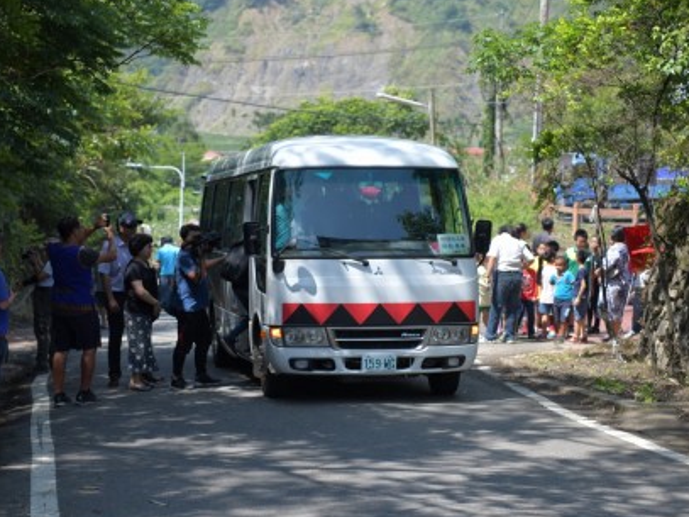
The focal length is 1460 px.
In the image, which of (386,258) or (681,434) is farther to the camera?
(386,258)

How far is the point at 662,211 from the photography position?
1822 centimetres

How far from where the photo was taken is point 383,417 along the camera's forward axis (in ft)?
44.0

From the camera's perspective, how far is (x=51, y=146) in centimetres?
1453

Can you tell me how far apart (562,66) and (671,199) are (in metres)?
4.01

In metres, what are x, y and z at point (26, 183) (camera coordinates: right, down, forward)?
(-4.81, -1.13, 22.09)

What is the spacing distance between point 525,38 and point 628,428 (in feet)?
39.1

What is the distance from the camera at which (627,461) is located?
1063cm

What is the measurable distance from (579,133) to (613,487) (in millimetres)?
11703

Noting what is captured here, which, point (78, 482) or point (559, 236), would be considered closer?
point (78, 482)

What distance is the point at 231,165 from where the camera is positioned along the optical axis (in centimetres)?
1880

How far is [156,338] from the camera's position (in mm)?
26946

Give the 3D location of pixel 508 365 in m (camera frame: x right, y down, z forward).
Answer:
(2.16, 1.40, 19.18)

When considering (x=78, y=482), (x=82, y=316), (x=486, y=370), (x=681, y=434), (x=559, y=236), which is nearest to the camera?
(x=78, y=482)

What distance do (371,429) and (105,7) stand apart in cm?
503

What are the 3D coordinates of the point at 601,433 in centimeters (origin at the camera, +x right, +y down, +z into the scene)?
(216, 146, 1226)

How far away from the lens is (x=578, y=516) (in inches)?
337

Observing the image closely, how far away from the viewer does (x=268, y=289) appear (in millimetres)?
14769

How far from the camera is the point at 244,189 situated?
17239 millimetres

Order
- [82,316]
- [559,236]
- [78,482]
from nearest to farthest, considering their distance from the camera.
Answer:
[78,482]
[82,316]
[559,236]

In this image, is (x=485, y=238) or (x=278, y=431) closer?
(x=278, y=431)

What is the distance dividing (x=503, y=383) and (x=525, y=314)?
1028 centimetres

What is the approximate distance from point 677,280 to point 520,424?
518 cm
